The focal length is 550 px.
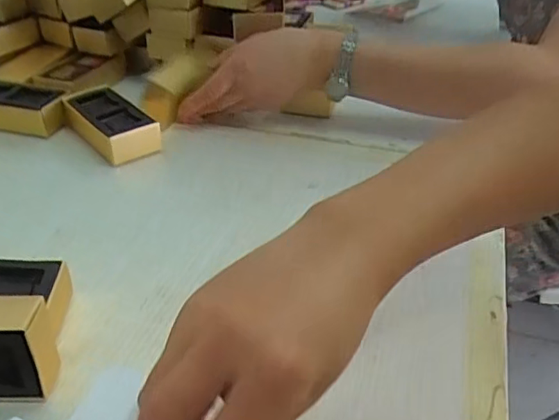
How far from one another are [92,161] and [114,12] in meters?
0.212

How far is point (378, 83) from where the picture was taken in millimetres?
546

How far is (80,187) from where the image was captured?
0.497 m

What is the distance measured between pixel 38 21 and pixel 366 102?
44.4 centimetres

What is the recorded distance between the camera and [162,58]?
694 millimetres

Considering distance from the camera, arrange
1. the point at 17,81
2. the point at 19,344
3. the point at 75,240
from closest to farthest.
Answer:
the point at 19,344 < the point at 75,240 < the point at 17,81

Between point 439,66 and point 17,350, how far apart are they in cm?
41.9

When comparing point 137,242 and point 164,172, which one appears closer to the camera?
point 137,242

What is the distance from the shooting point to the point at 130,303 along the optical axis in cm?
38.5

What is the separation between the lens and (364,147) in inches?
22.38

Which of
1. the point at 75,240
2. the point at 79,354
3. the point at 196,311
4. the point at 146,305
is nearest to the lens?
the point at 196,311

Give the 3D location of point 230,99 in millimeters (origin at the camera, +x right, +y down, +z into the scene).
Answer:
(-51, -112, 568)

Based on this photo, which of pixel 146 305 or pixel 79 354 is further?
pixel 146 305

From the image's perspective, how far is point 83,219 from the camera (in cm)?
45.1

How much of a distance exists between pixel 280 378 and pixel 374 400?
173 mm

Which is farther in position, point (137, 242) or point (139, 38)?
point (139, 38)

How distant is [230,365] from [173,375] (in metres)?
0.022

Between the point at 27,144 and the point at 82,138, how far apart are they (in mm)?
56

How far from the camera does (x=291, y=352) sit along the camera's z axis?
7.01 inches

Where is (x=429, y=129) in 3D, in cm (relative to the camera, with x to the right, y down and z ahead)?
(14.8, -7.9, 56.7)

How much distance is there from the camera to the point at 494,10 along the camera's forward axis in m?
0.988

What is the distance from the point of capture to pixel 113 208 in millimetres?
467

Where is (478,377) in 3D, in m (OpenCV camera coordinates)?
(0.121, 0.102, 0.345)
